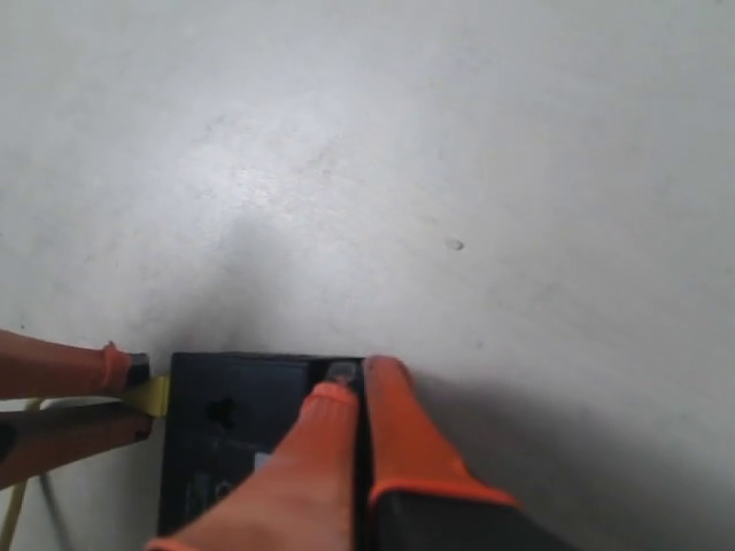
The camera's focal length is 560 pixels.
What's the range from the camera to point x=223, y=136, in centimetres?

Estimated at 18.5cm.

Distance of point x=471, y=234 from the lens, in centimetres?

Point x=471, y=234 sits about 13.8cm away.

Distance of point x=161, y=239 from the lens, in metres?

Somewhere near 0.194m.

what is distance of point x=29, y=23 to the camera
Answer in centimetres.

About 26.0cm from the camera.

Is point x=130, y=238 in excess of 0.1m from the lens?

Yes.

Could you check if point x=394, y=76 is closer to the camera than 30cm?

Yes.

